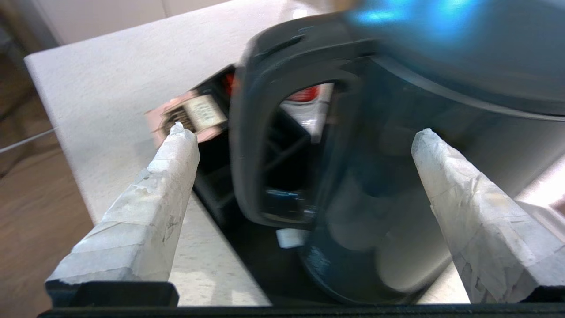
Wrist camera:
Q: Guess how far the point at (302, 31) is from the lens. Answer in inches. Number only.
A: 5.0
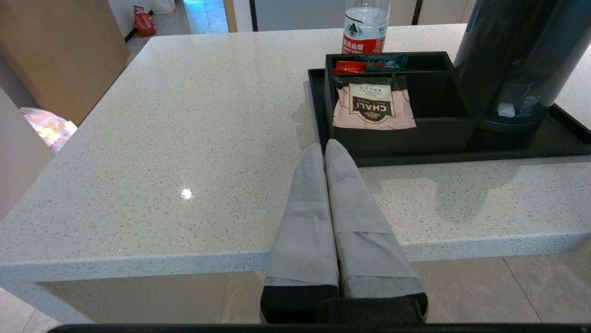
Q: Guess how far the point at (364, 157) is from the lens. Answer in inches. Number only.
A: 14.1
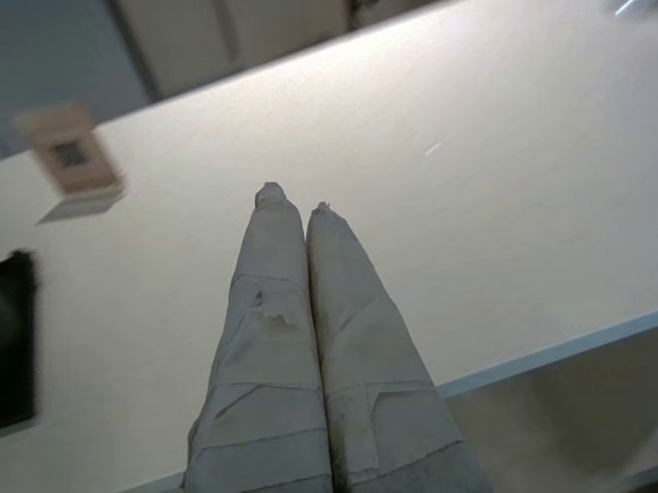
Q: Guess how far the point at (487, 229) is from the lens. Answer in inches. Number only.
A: 25.9
